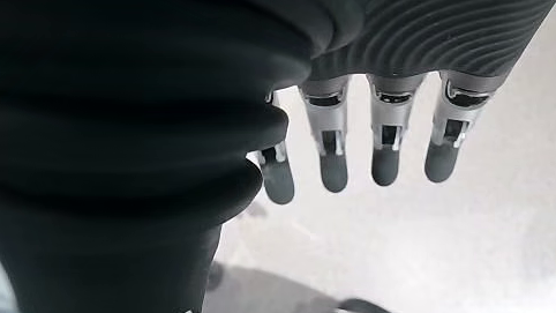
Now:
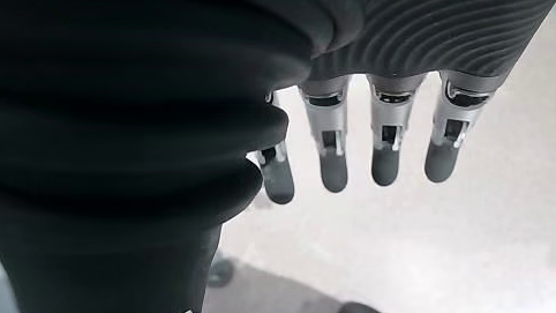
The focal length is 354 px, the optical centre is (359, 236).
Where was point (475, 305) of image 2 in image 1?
[481, 295]
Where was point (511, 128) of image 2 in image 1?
[507, 111]
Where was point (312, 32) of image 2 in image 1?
on the gripper
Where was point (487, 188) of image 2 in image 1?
[486, 174]
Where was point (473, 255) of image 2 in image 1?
[476, 244]
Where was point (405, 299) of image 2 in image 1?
[407, 293]
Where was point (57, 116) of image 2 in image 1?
on the gripper
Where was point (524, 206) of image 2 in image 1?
[525, 190]
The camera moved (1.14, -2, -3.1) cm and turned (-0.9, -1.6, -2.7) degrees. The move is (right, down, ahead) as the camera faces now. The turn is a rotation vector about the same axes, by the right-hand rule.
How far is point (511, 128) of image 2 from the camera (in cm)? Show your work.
Same point in image 1: (507, 111)
Lens distortion: small
With the camera's turn undone = (507, 111) rotated by (0.9, 1.6, 2.7) degrees = (526, 111)
Disparity in y = 111 - 128 = -17 px
Pixels from centre = 111 - 236 = -125 px
Depth = (focal length × move down - pixels from centre × move ahead) / disparity = (354 × (-2) - (-125) × (-3.1)) / (-17) = (-708 - 387.5) / (-17) = -1095.5 / (-17) = 64.4 cm
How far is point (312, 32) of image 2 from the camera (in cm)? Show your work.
Same point in image 1: it moves with the camera, so can't triangulate
Estimated depth ≈ 6.2 cm
